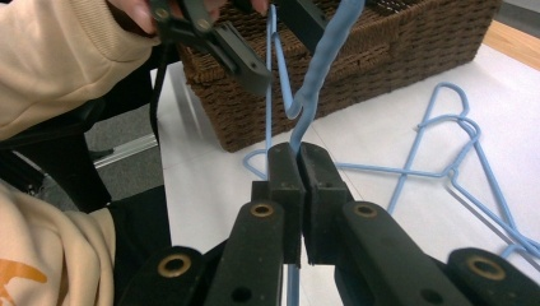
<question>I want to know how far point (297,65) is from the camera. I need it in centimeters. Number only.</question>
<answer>29.0</answer>
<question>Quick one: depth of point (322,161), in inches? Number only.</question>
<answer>3.7</answer>
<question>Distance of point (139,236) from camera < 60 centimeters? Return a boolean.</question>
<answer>true</answer>
